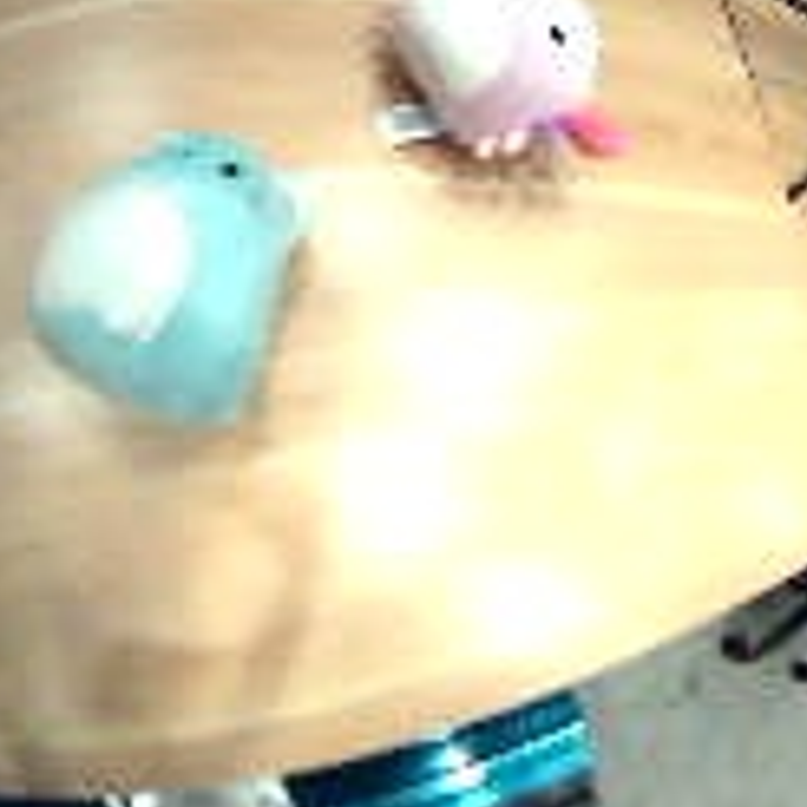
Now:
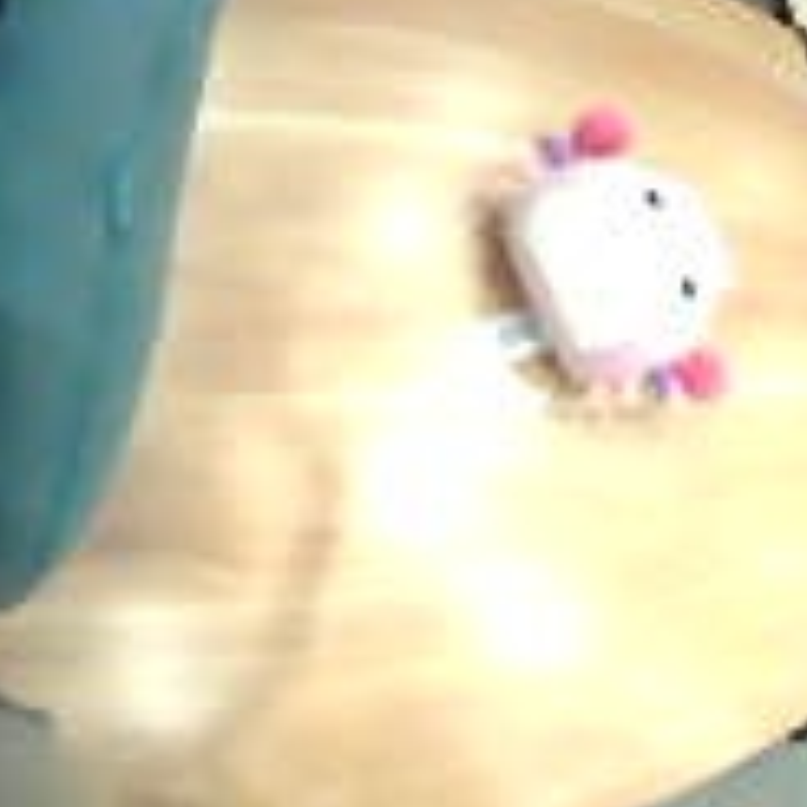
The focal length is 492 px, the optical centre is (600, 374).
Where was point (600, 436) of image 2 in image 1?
[508, 217]
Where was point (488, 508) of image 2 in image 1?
[390, 281]
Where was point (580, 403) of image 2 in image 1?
[482, 183]
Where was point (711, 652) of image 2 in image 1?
[665, 467]
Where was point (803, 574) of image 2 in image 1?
[758, 392]
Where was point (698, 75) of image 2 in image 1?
out of view
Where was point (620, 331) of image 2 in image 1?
[496, 72]
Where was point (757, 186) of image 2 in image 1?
[651, 35]
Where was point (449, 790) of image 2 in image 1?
[366, 629]
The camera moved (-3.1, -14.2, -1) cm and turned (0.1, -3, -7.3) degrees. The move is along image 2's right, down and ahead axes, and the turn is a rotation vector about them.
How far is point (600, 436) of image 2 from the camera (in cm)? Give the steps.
In image 1: (508, 217)
Lens distortion: small
With the camera's turn undone = (508, 217) rotated by (-0.1, 3, 7.3) degrees = (555, 210)
Disparity in y = 210 − 436 = -226 px
Pixels from centre = 210 − 374 = -164 px
Depth = (focal length × move down − pixels from centre × move ahead) / disparity = (492 × (-14.2) − (-164) × (-1)) / (-226) = (-6986.4 − 164) / (-226) = -7150.4 / (-226) = 31.6 cm
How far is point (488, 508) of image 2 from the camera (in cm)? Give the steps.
In image 1: (390, 281)
Lens distortion: too large to triangulate
Depth ≈ 27.5 cm
